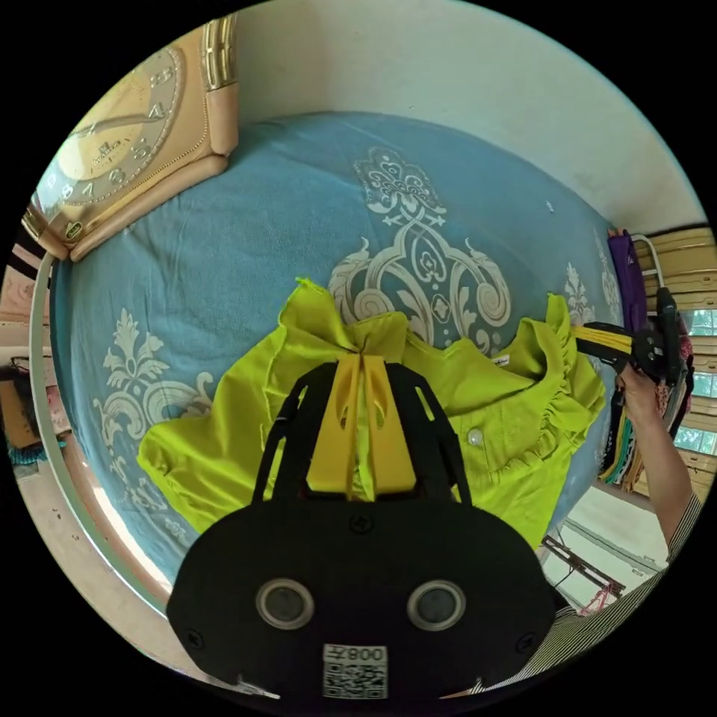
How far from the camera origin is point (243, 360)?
0.652 feet

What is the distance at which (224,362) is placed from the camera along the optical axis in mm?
196

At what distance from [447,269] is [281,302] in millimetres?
201

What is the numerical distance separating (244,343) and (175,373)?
9.9 centimetres

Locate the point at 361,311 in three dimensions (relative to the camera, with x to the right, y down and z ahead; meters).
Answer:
(-0.002, -0.056, 0.220)

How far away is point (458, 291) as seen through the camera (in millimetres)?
241

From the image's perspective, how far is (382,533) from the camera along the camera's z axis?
1.76 inches

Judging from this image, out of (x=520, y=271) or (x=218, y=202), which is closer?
(x=218, y=202)

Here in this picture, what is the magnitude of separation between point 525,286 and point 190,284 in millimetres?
466

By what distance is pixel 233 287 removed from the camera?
7.50 inches

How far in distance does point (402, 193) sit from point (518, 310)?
238 mm

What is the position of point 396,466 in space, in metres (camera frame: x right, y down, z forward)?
(0.012, 0.036, 0.068)

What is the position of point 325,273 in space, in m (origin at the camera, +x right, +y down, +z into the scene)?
(-0.040, -0.096, 0.209)

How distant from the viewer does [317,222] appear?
0.658 feet

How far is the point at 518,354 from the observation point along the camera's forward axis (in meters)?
0.27

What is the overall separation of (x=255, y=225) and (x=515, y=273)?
1.204ft

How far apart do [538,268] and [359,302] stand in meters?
0.34

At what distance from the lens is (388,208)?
0.21 m

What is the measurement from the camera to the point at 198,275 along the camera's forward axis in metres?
0.18

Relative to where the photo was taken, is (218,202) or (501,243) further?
(501,243)
